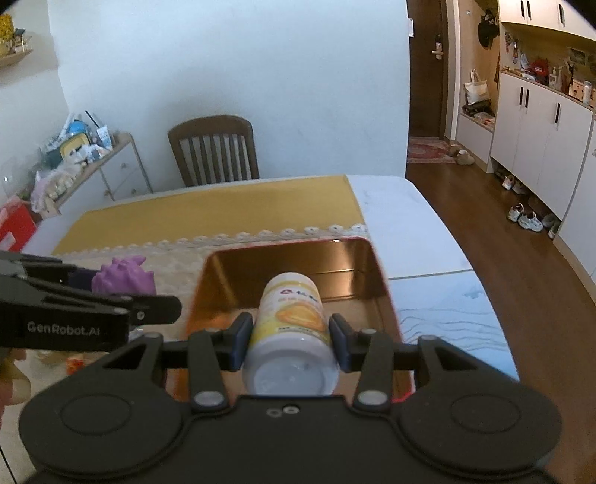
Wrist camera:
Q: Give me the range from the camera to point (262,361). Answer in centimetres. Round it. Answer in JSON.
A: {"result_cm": 10}
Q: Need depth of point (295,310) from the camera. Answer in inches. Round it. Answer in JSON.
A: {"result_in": 5}
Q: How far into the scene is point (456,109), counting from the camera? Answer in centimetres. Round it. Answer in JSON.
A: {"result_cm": 218}
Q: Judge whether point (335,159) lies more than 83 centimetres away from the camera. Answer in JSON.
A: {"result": true}
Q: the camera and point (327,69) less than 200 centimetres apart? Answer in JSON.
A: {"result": true}
